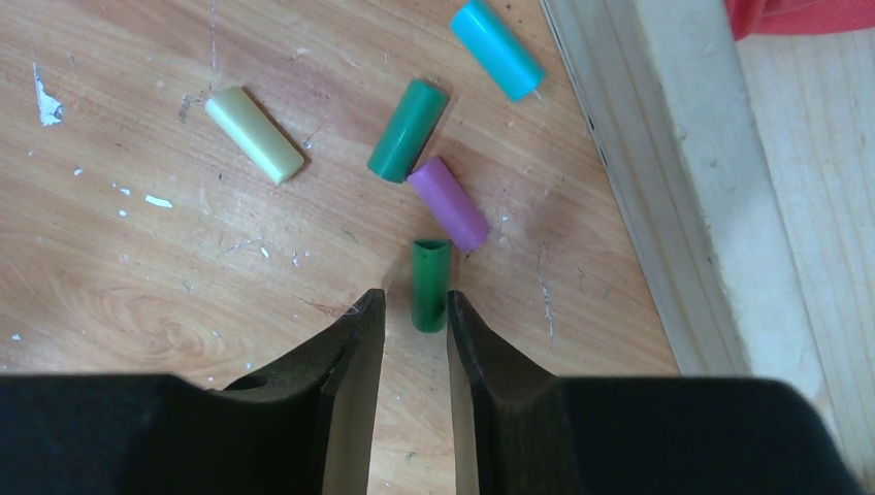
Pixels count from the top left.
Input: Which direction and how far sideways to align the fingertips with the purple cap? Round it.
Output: 1 cm to the right
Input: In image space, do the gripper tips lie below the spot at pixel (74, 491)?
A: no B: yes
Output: A
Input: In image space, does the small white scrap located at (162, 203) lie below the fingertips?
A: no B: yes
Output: A
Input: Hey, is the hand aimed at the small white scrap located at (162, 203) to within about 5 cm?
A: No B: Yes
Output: A
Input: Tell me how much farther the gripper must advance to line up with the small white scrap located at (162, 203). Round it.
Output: 2 cm
